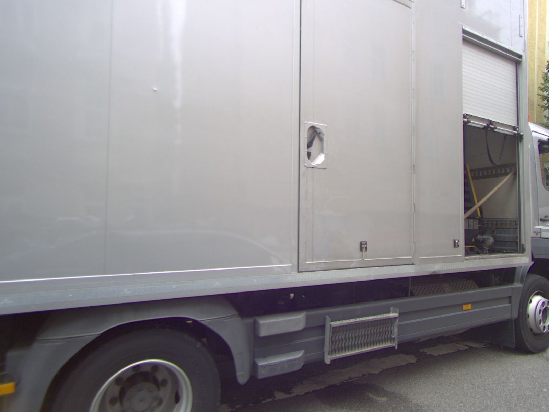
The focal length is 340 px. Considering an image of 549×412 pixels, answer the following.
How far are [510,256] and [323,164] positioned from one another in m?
2.34

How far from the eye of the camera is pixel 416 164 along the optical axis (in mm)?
2720

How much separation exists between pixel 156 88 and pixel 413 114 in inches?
76.3

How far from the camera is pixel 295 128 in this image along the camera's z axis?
2.21m

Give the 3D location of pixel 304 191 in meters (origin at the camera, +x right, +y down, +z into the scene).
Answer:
(0.20, -0.09, 2.22)

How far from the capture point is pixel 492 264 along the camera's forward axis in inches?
121

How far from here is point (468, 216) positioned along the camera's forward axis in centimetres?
360

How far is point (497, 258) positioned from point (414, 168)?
1361mm

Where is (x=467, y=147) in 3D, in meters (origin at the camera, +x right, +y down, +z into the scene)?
(2.37, -0.69, 4.03)

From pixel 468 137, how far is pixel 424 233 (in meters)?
2.09

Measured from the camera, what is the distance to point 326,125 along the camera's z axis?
230 centimetres

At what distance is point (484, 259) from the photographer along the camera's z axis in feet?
10.1

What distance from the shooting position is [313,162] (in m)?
2.29

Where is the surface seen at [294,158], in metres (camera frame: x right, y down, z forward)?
(0.13, -0.30, 2.20)

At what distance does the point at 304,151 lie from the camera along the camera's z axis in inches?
89.3

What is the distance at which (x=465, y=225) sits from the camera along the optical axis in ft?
9.67

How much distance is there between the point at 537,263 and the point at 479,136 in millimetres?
1480
